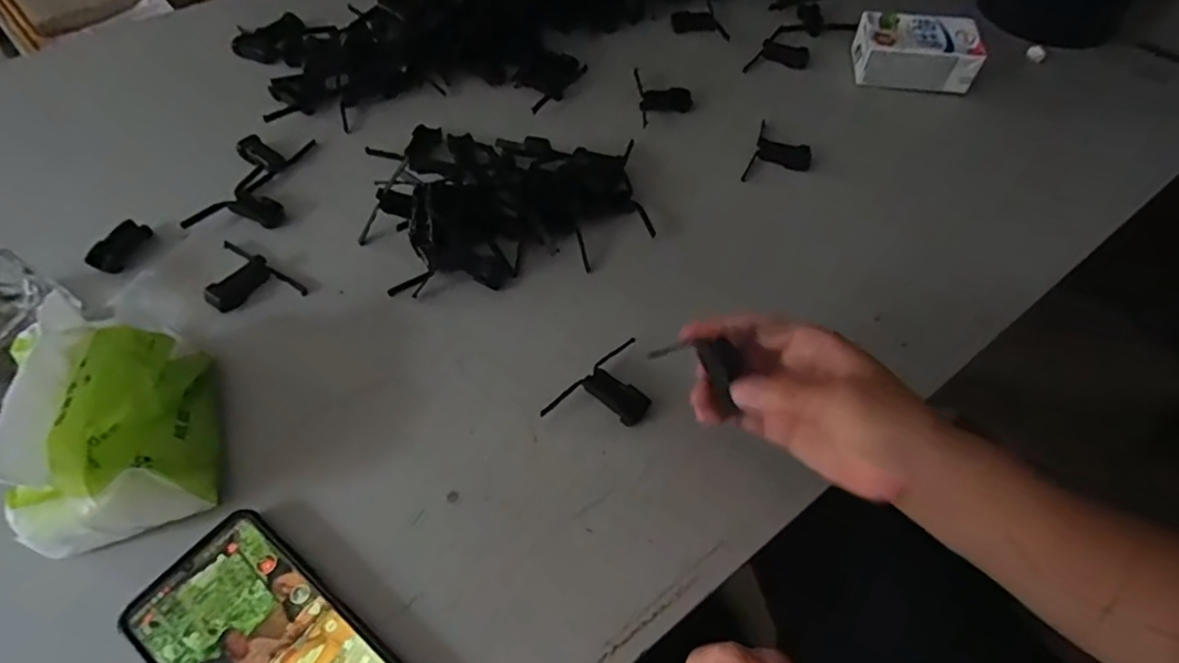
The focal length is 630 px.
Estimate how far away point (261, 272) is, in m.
0.458
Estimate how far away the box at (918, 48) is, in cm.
60.9
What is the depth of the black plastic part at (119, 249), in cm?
48.0
